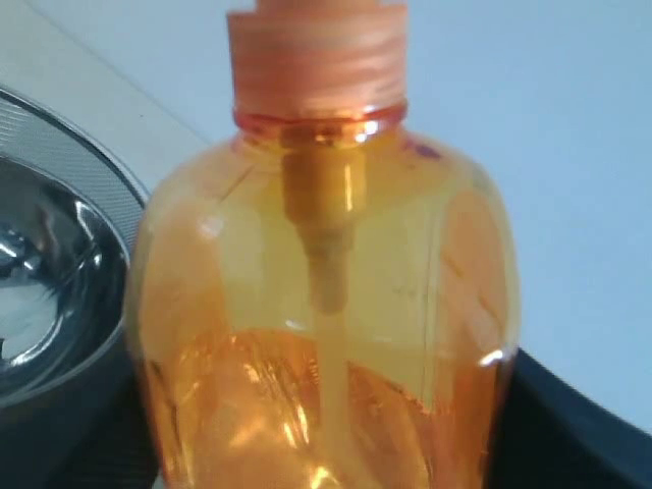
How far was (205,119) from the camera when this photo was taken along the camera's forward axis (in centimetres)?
52.1

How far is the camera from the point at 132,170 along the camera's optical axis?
41.8cm

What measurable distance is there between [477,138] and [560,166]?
0.071m

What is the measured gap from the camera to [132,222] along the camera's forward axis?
0.247 metres

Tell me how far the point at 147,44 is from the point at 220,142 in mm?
122

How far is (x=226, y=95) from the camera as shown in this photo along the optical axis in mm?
503

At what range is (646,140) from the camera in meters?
0.392

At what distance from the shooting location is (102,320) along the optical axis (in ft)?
0.680

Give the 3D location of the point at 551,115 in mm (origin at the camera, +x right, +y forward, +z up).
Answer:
(184, 410, 88)

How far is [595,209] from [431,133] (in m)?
0.150

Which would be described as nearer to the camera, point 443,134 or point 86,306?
point 86,306

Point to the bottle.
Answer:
(326, 307)

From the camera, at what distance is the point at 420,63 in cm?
43.2

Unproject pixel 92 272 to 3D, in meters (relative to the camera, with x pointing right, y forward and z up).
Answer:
(-0.102, 0.222, -0.021)

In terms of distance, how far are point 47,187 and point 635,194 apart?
416 millimetres

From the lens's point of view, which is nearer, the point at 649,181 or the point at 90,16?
the point at 649,181

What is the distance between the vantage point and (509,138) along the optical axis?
0.427 metres

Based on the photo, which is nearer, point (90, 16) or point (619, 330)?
point (619, 330)
